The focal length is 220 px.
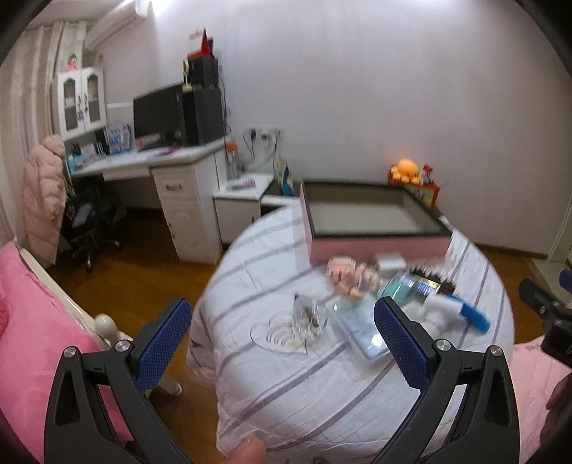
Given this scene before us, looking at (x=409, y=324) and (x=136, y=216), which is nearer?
(x=409, y=324)

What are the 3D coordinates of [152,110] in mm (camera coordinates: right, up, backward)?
(-945, 917, -1230)

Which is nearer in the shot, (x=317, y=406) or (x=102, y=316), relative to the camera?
(x=317, y=406)

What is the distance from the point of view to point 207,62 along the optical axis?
0.967 metres

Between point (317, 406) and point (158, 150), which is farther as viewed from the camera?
point (158, 150)

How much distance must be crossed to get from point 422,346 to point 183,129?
140.4 cm

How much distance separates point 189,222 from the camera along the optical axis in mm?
1244

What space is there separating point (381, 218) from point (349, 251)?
18.8 cm

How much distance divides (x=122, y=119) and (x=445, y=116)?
269.3 cm

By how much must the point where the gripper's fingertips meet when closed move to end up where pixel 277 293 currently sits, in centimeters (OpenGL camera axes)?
(-0.3, -4.8, -17.0)

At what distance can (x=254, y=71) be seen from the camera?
114.5 cm

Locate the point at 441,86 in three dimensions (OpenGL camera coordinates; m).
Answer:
(1.066, 0.983, -0.906)

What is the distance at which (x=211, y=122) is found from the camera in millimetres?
1195

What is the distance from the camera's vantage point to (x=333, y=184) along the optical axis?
519 mm

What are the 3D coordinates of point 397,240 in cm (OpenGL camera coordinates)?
(19.4, -1.0, -33.1)

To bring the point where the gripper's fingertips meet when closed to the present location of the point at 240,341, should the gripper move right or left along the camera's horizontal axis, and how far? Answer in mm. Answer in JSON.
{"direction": "left", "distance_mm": 47}

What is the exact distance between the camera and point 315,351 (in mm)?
225

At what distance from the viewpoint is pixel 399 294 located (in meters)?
0.248

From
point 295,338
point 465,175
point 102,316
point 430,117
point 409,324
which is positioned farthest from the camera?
point 465,175

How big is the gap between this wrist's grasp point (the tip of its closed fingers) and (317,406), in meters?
0.146

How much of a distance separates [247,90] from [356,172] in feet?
3.075

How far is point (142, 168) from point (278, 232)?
3.635ft

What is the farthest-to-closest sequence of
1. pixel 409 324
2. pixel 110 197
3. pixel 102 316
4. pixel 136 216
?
1. pixel 136 216
2. pixel 110 197
3. pixel 102 316
4. pixel 409 324

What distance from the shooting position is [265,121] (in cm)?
134.0

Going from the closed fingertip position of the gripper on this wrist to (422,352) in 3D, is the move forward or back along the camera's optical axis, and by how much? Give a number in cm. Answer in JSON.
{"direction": "back", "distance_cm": 6.9}

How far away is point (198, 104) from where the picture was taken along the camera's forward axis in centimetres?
104.3

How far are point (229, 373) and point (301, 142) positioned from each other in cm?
141.5
